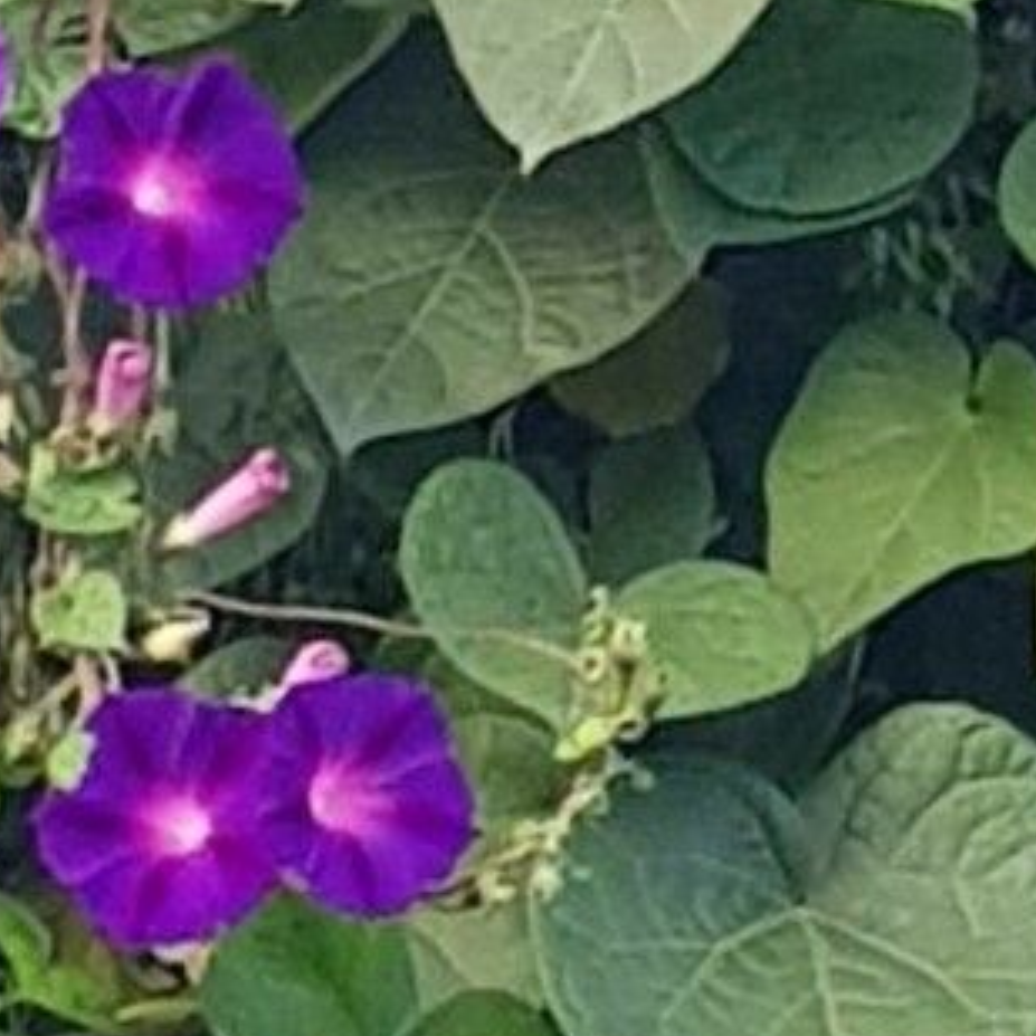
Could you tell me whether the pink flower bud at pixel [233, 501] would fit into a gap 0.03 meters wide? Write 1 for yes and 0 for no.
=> 1
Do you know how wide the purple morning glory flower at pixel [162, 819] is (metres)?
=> 0.06 meters
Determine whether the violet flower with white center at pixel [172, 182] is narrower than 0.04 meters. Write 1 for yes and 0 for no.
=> 0
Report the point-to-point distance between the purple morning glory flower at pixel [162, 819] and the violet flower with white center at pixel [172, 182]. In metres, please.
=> 0.16 meters
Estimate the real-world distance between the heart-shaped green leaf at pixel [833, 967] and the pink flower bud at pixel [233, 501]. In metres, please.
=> 0.19 meters
